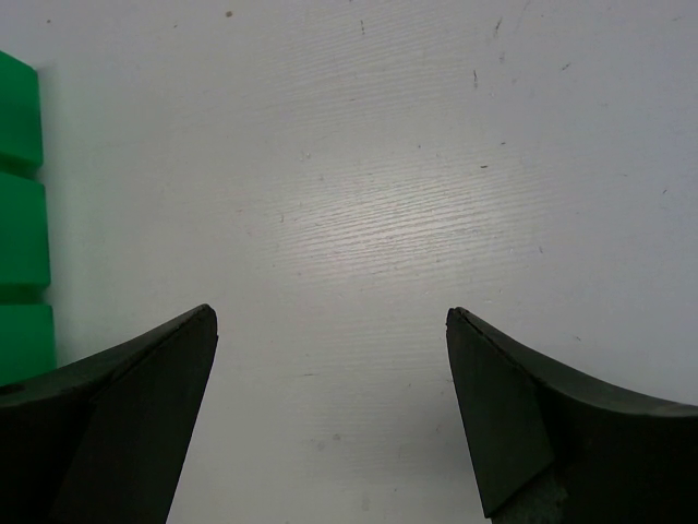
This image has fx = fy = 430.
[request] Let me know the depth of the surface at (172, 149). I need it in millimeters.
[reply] Around 385 millimeters
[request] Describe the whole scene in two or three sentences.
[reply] A pale, whitish surface with small dark specks and scuffs fills most of the view, with a soft patch of light reflected near the middle. Bright green, block-like shapes line the left edge. Two dark gripper fingers reach in from the lower corners with nothing between them.
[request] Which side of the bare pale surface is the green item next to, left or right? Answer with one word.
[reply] Left
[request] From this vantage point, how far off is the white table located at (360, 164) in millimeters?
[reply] Around 341 millimeters
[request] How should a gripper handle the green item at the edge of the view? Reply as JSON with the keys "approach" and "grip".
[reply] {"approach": "move left until the whole item is in view, then come down slowly", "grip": "close gently on opposite sides"}
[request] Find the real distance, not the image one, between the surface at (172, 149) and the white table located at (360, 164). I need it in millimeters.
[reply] Around 176 millimeters
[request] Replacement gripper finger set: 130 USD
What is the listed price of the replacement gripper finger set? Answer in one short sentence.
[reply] The replacement gripper finger set costs 130 USD.
